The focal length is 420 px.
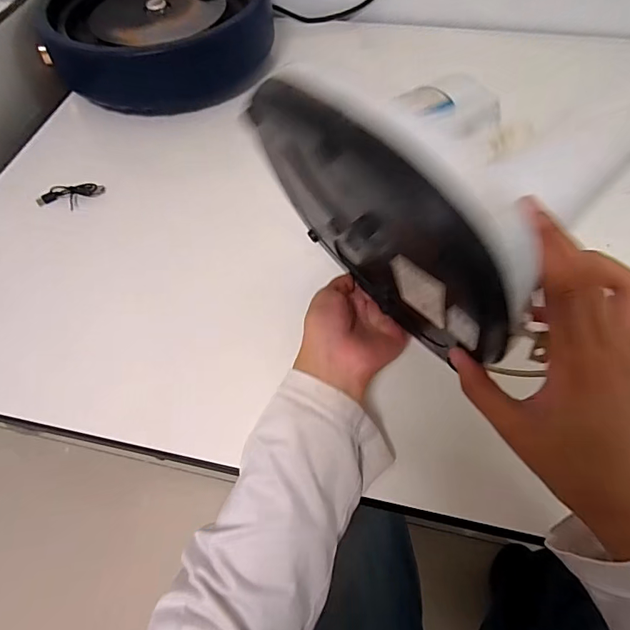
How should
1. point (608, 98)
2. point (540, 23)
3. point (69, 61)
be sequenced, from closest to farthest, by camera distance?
1. point (69, 61)
2. point (608, 98)
3. point (540, 23)

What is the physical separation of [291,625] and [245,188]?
0.49m

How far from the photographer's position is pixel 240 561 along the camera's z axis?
254 mm

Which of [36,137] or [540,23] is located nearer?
[36,137]

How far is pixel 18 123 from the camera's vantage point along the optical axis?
571mm

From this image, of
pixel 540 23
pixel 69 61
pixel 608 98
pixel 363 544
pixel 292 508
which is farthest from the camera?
pixel 540 23

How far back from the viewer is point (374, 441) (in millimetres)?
310

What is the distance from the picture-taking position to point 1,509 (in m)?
1.09

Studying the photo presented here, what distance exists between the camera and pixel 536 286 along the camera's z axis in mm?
203

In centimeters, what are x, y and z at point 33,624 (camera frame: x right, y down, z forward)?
(-76.2, 83.9, 111.3)

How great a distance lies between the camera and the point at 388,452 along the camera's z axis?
30.9cm

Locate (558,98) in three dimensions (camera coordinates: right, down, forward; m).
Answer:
(0.334, -0.296, 0.589)

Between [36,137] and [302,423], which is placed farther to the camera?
[36,137]

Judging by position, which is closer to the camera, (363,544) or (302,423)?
(302,423)

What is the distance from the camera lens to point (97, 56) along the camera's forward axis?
0.53 m

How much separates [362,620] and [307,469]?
0.889 ft

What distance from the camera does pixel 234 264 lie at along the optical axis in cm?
61.0

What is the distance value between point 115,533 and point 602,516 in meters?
1.45

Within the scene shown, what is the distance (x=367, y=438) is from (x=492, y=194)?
19.8cm

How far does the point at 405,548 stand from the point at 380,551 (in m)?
0.05

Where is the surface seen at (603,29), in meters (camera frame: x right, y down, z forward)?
(0.423, -0.420, 0.634)

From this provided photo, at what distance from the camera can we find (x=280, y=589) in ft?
0.84

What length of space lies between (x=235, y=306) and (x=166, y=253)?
0.401ft
